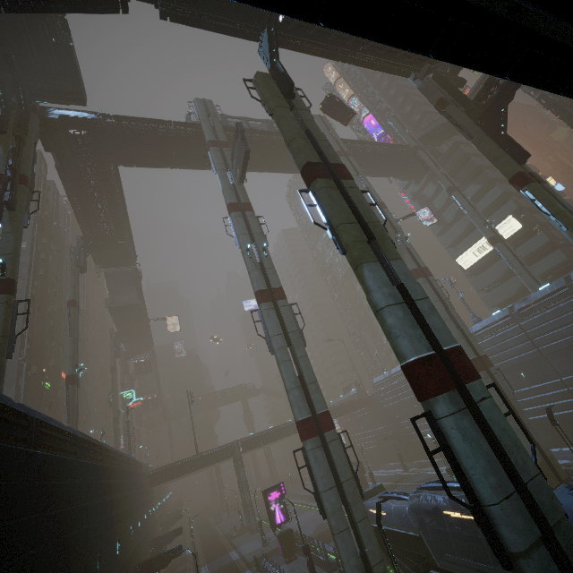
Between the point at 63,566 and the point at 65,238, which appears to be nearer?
the point at 63,566

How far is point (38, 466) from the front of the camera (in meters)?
9.77

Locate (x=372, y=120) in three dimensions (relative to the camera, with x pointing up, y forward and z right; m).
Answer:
(36.14, 62.34, 18.61)

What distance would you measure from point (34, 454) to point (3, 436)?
1.21m

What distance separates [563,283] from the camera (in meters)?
27.6

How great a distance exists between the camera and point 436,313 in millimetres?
9625

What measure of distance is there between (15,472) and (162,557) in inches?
918

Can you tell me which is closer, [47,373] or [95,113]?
[95,113]

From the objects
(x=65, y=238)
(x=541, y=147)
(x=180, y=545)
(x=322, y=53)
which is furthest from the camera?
(x=541, y=147)

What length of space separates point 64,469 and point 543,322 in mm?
39277

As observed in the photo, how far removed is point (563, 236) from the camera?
38.4m

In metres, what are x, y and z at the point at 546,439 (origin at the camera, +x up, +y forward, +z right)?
(-16.03, 30.08, 27.31)

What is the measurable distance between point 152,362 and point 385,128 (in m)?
75.6

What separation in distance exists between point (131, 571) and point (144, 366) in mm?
52510

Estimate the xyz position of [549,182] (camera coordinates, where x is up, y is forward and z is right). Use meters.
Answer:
(17.41, 47.81, 43.85)

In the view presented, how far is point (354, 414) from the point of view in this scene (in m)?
61.3

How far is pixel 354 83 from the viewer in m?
64.9

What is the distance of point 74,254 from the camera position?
3653 cm

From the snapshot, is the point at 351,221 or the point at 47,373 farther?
the point at 47,373

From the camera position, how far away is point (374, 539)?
14.6 m

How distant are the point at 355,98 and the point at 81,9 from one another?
2583 inches

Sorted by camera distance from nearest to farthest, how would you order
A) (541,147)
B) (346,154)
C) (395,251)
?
(395,251) → (346,154) → (541,147)

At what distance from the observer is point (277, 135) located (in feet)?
119
